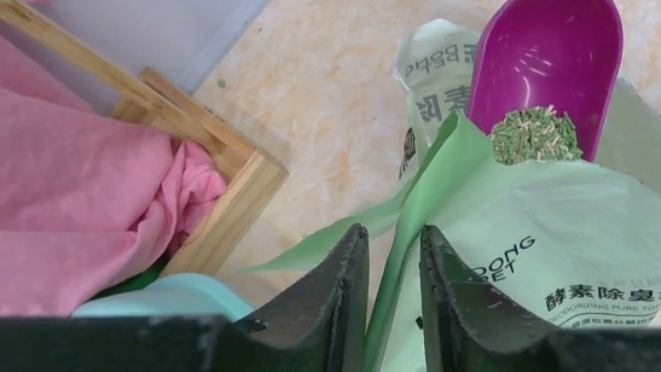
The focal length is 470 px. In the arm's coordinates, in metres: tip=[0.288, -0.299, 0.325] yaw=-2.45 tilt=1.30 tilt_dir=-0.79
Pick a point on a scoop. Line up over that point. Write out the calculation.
Scoop: at (551, 44)
Spot straight below the gripper: (395, 237)
Gap right in the image ≈ 0.058 m
Gap up in the image ≈ 0.092 m
Image right, in the arm's axes = (cos(yaw), sin(yaw)) = (cos(-2.45), sin(-2.45)) = (-0.770, -0.638)
Image up, in the arm's axes = (-sin(yaw), cos(yaw)) = (0.638, -0.770)
Move = gap right × image right + gap up × image up = 0.058 × (-0.770, -0.638) + 0.092 × (0.638, -0.770) = (0.014, -0.108) m
Target = tip + move = (0.288, -0.299) + (0.014, -0.108) = (0.302, -0.407) m
Length of the move = √(0.014² + (-0.108)²) = 0.109 m
Lined up already (within 0.02 m)? 0.109 ≥ 0.02, so no
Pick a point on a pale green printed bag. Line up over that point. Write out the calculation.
Pale green printed bag: at (589, 243)
Spot straight below the gripper: (395, 237)
Gap right in the image ≈ 0.061 m
Gap up in the image ≈ 0.011 m
Image right, in the arm's axes = (cos(yaw), sin(yaw)) = (cos(-2.45), sin(-2.45)) = (-0.770, -0.638)
Image up, in the arm's axes = (-sin(yaw), cos(yaw)) = (0.638, -0.770)
Move = gap right × image right + gap up × image up = 0.061 × (-0.770, -0.638) + 0.011 × (0.638, -0.770) = (-0.040, -0.047) m
Target = tip + move = (0.288, -0.299) + (-0.040, -0.047) = (0.248, -0.346) m
Length of the move = √((-0.040)² + (-0.047)²) = 0.062 m
Lined up already (within 0.02 m)? 0.062 ≥ 0.02, so no
